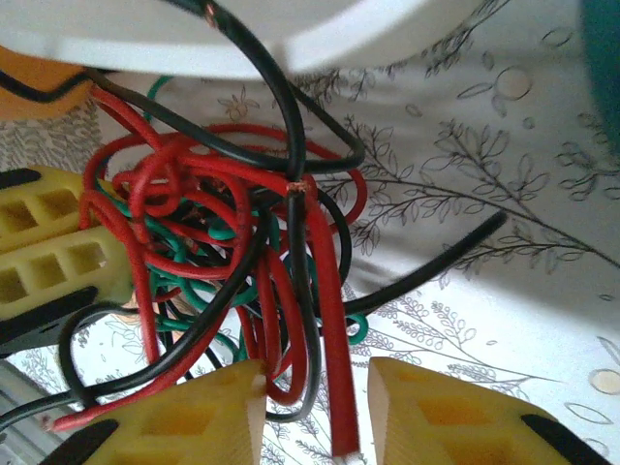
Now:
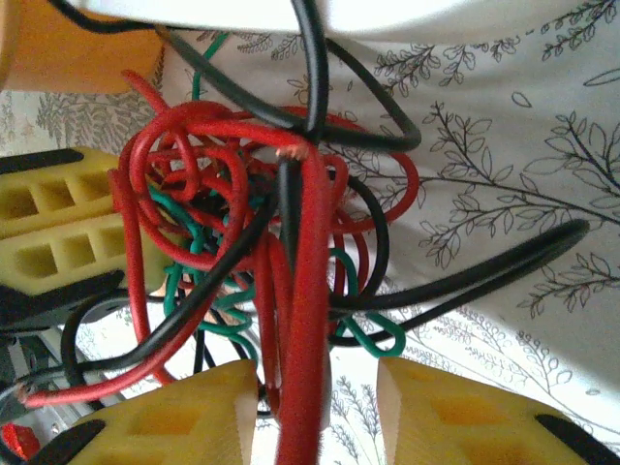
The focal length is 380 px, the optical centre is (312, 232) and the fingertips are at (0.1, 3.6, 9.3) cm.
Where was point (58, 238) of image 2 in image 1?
[23, 261]
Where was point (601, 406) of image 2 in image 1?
[499, 352]
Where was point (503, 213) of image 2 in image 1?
[410, 205]
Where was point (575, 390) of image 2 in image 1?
[479, 343]
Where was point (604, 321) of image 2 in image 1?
[492, 285]
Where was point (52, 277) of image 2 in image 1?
[23, 300]
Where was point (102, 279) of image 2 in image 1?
[73, 297]
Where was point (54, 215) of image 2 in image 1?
[17, 237]
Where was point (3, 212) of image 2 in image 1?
out of view
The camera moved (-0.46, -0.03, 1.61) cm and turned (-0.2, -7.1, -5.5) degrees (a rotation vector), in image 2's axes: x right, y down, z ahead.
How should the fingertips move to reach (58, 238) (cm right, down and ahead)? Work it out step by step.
Same point in image 1: (23, 261)
Lens distortion: too large to triangulate
Estimated depth ~ 11.7 cm
Right of the camera = (x - centre x) * depth / focal length = (58 - 312) * 11.7 / 380 = -7.8 cm
Down from the camera = (y - centre y) * depth / focal length = (238 - 232) * 11.7 / 380 = 0.2 cm
From the fingertips = (right, down, depth) - fingertips = (-7.8, 0.2, 11.7) - (0.1, 3.6, 9.3) = (-7.9, -3.4, 2.4) cm
Would closing now pinch that exact spot? no
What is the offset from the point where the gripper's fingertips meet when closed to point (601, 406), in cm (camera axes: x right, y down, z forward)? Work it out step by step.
Same point in image 1: (499, 352)
Lens distortion: small
Without the rotation = (499, 352) rotated by (0.2, 7.1, 5.5) degrees = (548, 380)
Parallax in x = 548 - 601 = -53 px
Pixels from centre = 548 - 312 = 236 px
Depth = (focal length * move right - pixels from centre * move ahead) / parallax = (380 * (-0.46) - 236 * 1.61) / (-53) = (-174.8 - 379.96) / (-53) = -554.76 / (-53) = 10.5 cm
Right of the camera = (x - centre x) * depth / focal length = (601 - 312) * 10.5 / 380 = 8.0 cm
Down from the camera = (y - centre y) * depth / focal length = (406 - 232) * 10.5 / 380 = 4.8 cm
From the fingertips = (right, down, depth) - fingertips = (8.0, 4.8, 10.5) - (0.1, 3.6, 9.3) = (7.9, 1.2, 1.2) cm
Would closing now pinch that exact spot? no
